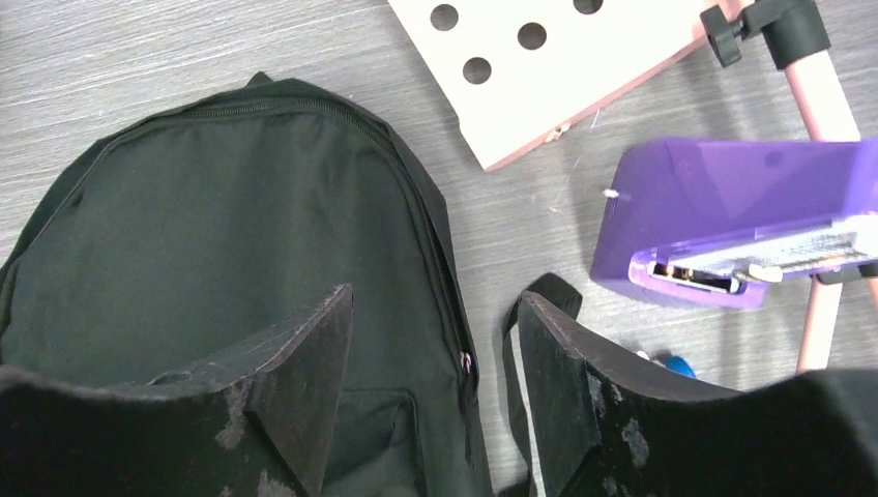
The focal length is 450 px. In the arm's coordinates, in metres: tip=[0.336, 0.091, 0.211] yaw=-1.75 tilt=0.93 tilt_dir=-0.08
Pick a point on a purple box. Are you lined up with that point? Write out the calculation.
Purple box: at (745, 197)
Going straight down, the gripper lands at: (472, 281)
Error right in the image ~ 0.124 m
Error up in the image ~ 0.041 m
Image right, in the arm's axes = (cos(yaw), sin(yaw)) = (cos(-1.75), sin(-1.75)) = (-0.178, -0.984)
Image up, in the arm's axes = (-sin(yaw), cos(yaw)) = (0.984, -0.178)
Move = error right * image right + error up * image up = 0.124 * (-0.178, -0.984) + 0.041 * (0.984, -0.178) = (0.018, -0.129) m
New position = tip + move = (0.336, 0.091) + (0.018, -0.129) = (0.354, -0.038) m
Length of the move = sqrt(0.018**2 + (-0.129)**2) = 0.130 m
Lined up (within 0.02 m)? 0.130 >= 0.02, so no
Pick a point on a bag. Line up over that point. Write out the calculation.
Bag: at (207, 228)
Going straight down, the gripper lands at: (472, 281)
Error right in the image ~ -0.165 m
Error up in the image ~ 0.035 m
Image right, in the arm's axes = (cos(yaw), sin(yaw)) = (cos(-1.75), sin(-1.75)) = (-0.178, -0.984)
Image up, in the arm's axes = (-sin(yaw), cos(yaw)) = (0.984, -0.178)
Move = error right * image right + error up * image up = -0.165 * (-0.178, -0.984) + 0.035 * (0.984, -0.178) = (0.064, 0.156) m
New position = tip + move = (0.336, 0.091) + (0.064, 0.156) = (0.400, 0.247) m
Length of the move = sqrt(0.064**2 + 0.156**2) = 0.169 m
Lined up before the move (within 0.02 m)? 0.169 >= 0.02, so no
